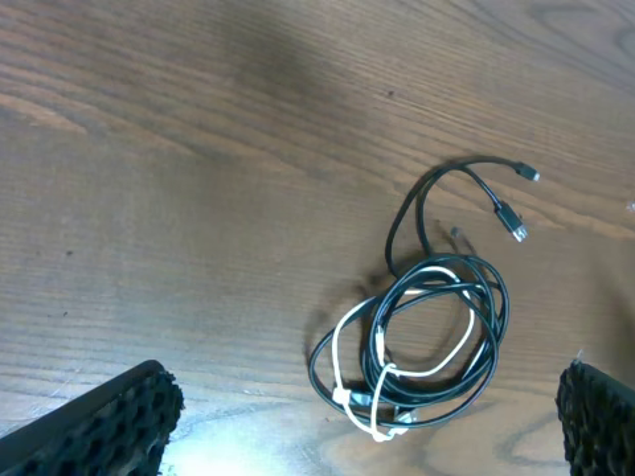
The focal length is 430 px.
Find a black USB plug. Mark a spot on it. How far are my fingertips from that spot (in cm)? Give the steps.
Where the fingertips would meet: pixel (363, 390), depth ≈ 9.5 cm
Black USB plug: pixel (511, 220), depth ≈ 42.9 cm
Forward = object depth - fingertip depth = 42.9 - 9.5 = 33.4 cm
Right of the fingertips ≈ 14.4 cm
Down from the fingertips ≈ -5.2 cm
Straight-line distance = sqrt(forward^2 + right^2 + down^2) = sqrt(33.4^2 + 14.4^2 + (-5.2)^2) = 36.7 cm
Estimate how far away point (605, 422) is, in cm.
7.9
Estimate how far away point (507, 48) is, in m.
0.464
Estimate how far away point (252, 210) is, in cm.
34.0
